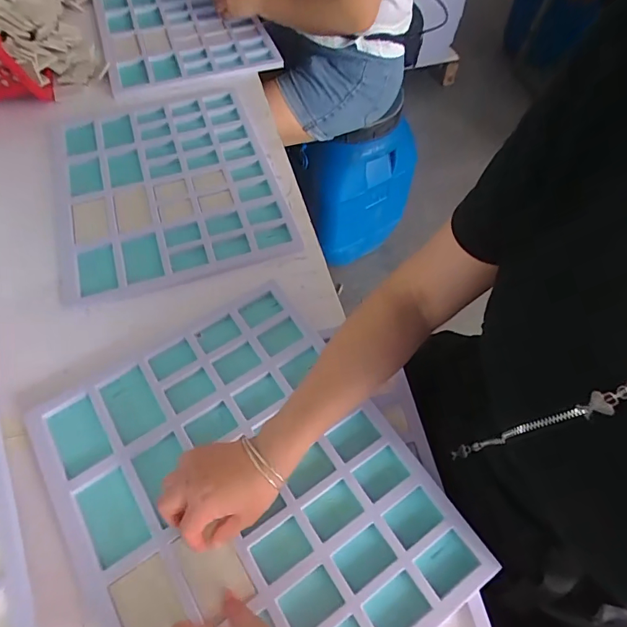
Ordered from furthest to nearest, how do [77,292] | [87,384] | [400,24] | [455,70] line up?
1. [455,70]
2. [400,24]
3. [77,292]
4. [87,384]

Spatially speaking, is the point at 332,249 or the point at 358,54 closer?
the point at 358,54

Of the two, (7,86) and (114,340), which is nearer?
(114,340)

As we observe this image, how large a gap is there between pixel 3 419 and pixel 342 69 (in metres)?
0.90

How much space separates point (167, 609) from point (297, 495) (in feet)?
0.52

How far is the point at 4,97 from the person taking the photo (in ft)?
2.62

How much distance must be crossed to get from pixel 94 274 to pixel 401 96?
0.86 meters

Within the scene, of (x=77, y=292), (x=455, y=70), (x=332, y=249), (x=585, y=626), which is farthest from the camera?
(x=455, y=70)

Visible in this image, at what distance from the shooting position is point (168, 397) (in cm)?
52.7

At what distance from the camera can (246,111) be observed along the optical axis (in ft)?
2.68

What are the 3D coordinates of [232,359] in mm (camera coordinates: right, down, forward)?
(-102, 58, 552)

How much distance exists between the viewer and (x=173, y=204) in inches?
26.99

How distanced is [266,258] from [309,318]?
12.8cm

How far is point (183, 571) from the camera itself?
1.424 ft

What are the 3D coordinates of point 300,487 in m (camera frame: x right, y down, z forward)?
(-0.014, 0.188, 0.473)

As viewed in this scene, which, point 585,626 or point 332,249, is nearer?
point 585,626

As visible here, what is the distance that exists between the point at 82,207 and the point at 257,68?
45.5 cm

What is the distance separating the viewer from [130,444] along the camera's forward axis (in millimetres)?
500

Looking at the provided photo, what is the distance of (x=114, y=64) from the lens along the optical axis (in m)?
0.86

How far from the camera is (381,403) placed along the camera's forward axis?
0.55 m

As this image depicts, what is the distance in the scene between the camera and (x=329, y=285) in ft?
2.08

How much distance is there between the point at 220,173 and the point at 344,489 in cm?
53.3

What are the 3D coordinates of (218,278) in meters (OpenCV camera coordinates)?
(-0.136, -0.050, 0.624)
